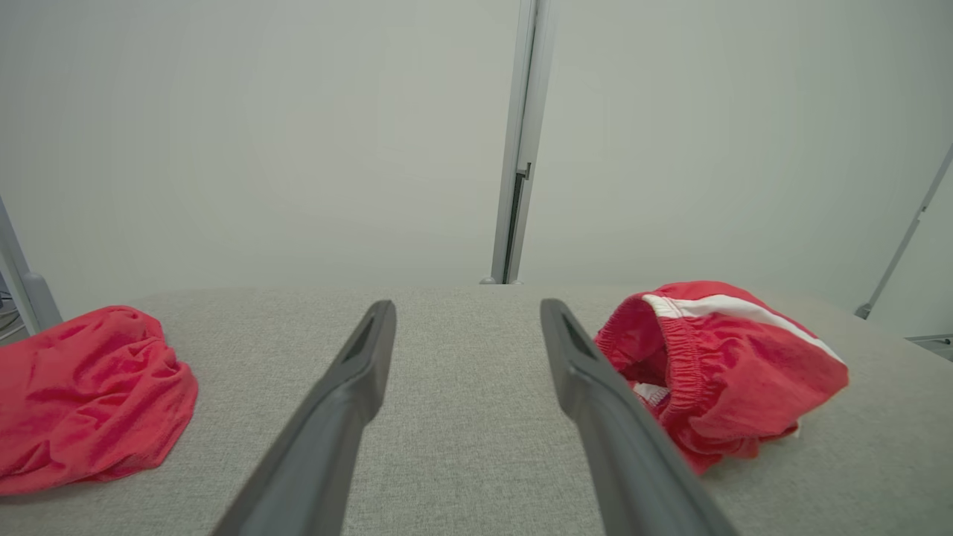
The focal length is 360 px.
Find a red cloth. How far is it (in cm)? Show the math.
Position in the image: (726, 367)
Edge pixels: (666, 285), (783, 435)
Apparent span = √((783 − 666)² + (435 − 285)²) = 190 px
Actual span ≈ 11.6 cm
Distance = focal length × actual span / apparent span = 360 × 11.6 / 190 = 22.0 cm
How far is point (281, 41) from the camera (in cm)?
59.2
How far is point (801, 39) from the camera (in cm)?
69.4
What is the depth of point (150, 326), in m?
0.31
